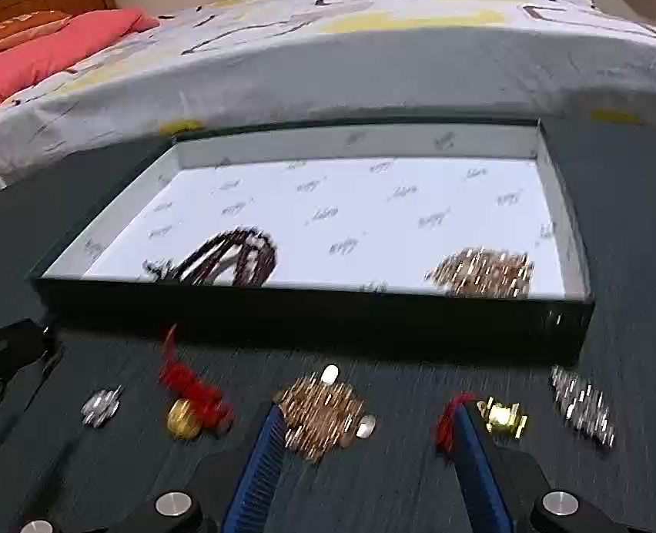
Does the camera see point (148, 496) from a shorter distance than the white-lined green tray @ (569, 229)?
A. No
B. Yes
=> B
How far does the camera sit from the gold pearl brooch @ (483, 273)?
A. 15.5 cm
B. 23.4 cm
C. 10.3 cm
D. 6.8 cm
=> B
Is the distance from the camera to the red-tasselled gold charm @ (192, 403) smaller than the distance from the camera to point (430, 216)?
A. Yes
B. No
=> A
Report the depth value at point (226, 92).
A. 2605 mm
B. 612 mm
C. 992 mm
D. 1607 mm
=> B
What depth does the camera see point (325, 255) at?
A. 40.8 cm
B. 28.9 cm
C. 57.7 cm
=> B
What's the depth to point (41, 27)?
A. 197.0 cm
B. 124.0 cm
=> B
